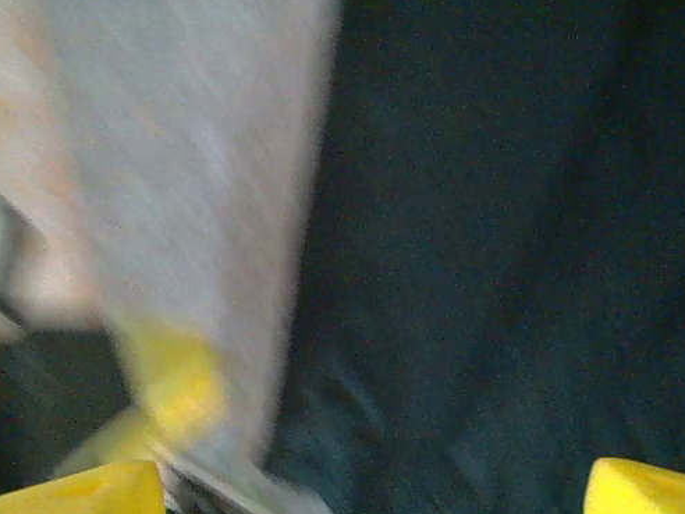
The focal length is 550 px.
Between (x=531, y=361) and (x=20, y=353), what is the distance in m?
0.18

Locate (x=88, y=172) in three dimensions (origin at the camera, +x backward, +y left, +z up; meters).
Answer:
(-0.493, 0.223, 0.074)

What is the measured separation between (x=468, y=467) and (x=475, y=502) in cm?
1.7

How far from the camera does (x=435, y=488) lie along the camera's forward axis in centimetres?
25.8

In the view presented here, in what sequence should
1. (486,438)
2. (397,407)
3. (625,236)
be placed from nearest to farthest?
(625,236)
(486,438)
(397,407)

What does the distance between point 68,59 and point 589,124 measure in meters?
0.45

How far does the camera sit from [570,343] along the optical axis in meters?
0.19

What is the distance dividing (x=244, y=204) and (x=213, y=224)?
41mm

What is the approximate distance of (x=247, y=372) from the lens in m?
0.37

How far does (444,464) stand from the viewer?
25.0cm

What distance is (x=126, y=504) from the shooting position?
8.1cm

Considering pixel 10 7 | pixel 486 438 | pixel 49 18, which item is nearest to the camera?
pixel 486 438

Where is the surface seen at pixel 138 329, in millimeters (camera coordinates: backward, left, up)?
(-198, 73, -26)

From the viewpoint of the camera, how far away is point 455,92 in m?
0.21

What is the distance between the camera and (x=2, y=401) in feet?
0.59

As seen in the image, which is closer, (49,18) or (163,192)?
(163,192)

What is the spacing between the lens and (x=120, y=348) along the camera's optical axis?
0.19 metres

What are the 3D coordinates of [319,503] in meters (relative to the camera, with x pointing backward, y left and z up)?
(-0.339, 0.014, -0.156)

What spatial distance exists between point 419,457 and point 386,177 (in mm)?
136

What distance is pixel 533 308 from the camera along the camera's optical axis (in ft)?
0.66

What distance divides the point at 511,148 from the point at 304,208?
12.6 centimetres

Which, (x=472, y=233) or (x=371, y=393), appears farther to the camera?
(x=371, y=393)

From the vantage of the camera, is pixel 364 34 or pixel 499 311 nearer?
pixel 499 311
